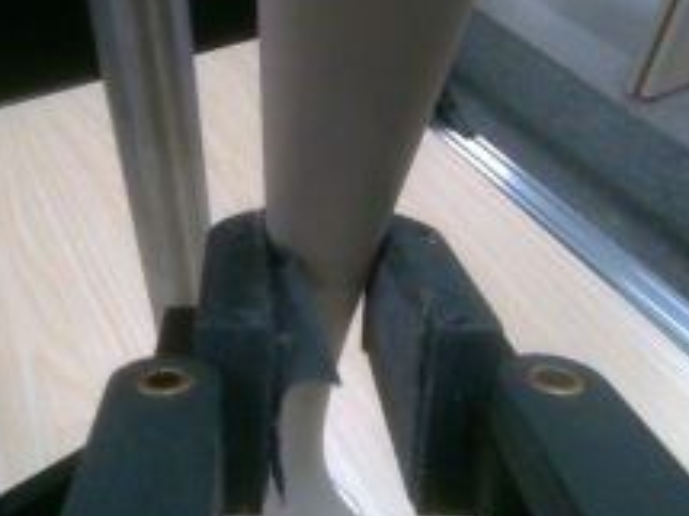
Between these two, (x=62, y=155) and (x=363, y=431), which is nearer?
(x=363, y=431)

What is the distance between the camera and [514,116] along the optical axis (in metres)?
1.714

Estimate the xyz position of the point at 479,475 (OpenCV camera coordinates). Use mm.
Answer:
(15, 24, 82)

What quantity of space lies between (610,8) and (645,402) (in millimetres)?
1912

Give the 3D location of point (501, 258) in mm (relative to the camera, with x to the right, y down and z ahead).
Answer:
(107, -1, 505)

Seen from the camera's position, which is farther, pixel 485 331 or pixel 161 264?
pixel 161 264

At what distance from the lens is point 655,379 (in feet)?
1.465

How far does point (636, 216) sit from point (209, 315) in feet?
5.108

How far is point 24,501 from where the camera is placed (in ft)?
0.202

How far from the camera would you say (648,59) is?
1702 mm

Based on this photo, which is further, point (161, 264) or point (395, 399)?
point (161, 264)

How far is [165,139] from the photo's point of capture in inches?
5.31

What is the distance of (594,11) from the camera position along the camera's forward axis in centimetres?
205.7

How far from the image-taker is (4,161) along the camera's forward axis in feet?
1.736

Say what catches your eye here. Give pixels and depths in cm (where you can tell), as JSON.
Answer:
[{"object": "pole", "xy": [132, 62], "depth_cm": 12.1}, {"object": "handle", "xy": [376, 30]}]

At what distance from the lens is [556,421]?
0.223 ft

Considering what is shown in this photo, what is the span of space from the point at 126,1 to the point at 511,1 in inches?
84.93
